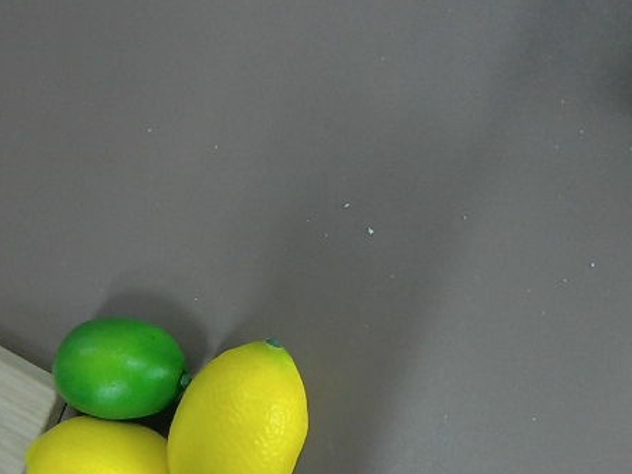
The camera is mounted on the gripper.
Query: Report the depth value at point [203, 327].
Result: 37.3 cm
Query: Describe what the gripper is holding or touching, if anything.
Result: No gripper can be clearly seen in the photo, so nothing can be seen held or touched by it.
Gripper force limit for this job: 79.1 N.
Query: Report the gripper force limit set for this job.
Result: 79.1 N
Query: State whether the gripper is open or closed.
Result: Can't tell; no gripper is clearly visible
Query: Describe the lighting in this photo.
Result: Fairly dim, with soft shadows
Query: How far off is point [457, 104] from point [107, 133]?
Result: 20.3 cm
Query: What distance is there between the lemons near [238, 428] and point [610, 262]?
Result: 20.7 cm
